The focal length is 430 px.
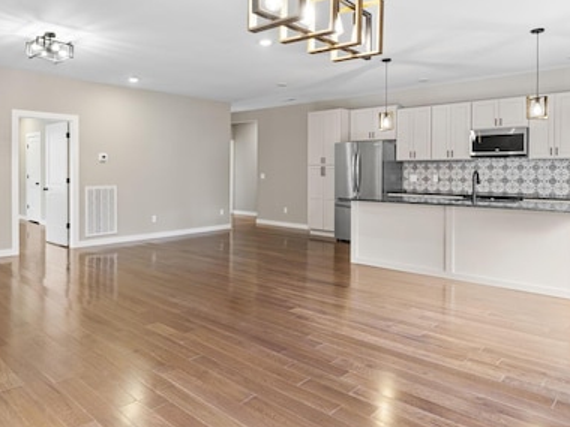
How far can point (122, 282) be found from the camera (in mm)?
4768

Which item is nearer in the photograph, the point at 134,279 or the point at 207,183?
the point at 134,279

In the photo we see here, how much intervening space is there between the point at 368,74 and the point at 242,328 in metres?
4.50

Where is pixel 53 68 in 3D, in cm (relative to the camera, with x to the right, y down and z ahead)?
(-340, -213, 574)

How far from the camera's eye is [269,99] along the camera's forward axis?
8729 mm

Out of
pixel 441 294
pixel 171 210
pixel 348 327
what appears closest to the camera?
pixel 348 327

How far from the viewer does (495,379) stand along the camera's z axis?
290 cm

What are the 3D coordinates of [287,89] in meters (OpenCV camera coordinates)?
(0.01, -2.26, 7.57)

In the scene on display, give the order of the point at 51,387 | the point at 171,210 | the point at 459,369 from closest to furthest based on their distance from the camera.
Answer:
the point at 51,387 < the point at 459,369 < the point at 171,210

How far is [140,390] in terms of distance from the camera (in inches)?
98.8

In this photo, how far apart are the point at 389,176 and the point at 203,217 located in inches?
148

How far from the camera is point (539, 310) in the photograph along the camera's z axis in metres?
4.28

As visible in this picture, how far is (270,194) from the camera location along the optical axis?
386 inches

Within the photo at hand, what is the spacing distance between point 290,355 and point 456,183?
535 centimetres

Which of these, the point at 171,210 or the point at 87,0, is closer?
the point at 87,0

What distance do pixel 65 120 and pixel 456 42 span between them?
5.74 m

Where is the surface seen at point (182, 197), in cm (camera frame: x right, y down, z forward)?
(-208, -34, 833)

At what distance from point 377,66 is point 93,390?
5302 millimetres

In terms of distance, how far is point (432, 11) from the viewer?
403cm

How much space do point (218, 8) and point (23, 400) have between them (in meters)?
3.36

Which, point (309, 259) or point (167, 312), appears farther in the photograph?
point (309, 259)

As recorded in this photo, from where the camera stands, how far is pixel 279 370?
2844 millimetres

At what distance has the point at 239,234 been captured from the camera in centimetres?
859
